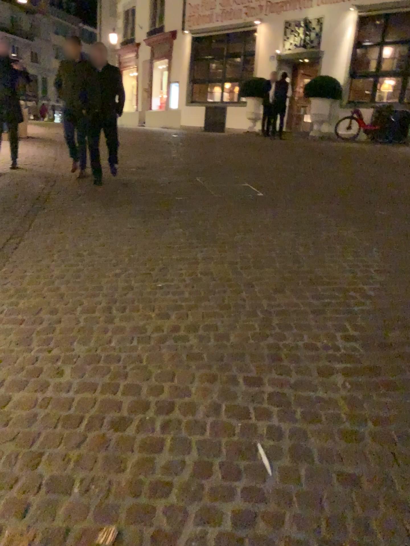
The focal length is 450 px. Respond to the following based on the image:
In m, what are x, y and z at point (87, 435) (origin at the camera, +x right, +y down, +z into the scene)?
(-0.47, 0.68, 1.83)

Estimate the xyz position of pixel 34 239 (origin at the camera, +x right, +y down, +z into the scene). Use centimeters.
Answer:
(-152, -25, 403)

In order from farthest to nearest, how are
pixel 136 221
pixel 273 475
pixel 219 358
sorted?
pixel 136 221, pixel 219 358, pixel 273 475

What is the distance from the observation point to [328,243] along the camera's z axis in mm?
4121

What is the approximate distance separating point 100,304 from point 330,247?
7.09 ft

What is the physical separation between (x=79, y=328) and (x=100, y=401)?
2.25ft

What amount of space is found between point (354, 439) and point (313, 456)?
210mm

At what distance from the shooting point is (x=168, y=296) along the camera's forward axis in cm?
303

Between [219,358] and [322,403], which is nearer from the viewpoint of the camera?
[322,403]

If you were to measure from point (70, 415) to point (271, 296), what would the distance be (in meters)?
1.60

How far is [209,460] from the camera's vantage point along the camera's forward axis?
1.72 metres

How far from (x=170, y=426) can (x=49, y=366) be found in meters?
0.76

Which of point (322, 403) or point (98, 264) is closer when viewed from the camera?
point (322, 403)

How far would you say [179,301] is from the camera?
297 centimetres

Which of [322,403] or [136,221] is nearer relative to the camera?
[322,403]

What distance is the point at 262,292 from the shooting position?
3.13 metres

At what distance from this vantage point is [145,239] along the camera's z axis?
4.10m

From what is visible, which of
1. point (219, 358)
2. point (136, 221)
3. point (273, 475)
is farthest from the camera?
point (136, 221)

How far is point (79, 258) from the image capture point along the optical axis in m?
3.63

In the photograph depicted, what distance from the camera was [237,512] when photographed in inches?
59.3

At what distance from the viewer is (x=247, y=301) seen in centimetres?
300

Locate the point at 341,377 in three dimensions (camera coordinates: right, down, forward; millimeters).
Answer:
(685, 551, 2250)

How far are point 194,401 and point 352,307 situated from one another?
141 cm
